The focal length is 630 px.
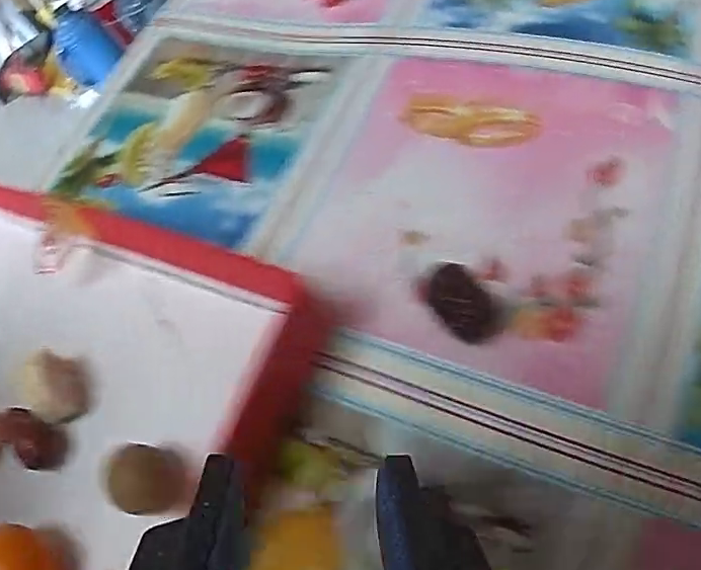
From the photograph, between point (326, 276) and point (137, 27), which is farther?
point (137, 27)

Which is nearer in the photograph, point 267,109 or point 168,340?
point 168,340

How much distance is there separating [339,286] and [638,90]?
136mm

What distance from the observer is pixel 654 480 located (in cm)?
15.0

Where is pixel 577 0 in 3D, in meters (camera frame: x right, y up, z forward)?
(0.103, 0.127, 0.246)

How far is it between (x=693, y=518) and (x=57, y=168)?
0.311 meters

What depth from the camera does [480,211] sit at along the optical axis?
21.0 centimetres

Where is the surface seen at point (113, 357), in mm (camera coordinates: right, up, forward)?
(-86, -26, 216)

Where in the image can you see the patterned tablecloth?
[529,245]

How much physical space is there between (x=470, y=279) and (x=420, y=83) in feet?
0.343

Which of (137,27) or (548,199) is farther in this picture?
(137,27)

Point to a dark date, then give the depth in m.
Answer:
(458, 298), 0.182 m

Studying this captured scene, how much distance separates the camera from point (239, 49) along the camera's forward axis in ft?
0.996

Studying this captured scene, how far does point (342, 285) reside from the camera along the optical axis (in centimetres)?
21.4

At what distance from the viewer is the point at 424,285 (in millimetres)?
189

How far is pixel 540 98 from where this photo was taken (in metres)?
0.226

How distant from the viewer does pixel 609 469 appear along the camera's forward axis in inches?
6.12

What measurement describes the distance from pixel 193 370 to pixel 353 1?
206 millimetres

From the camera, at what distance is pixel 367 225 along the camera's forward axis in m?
0.224
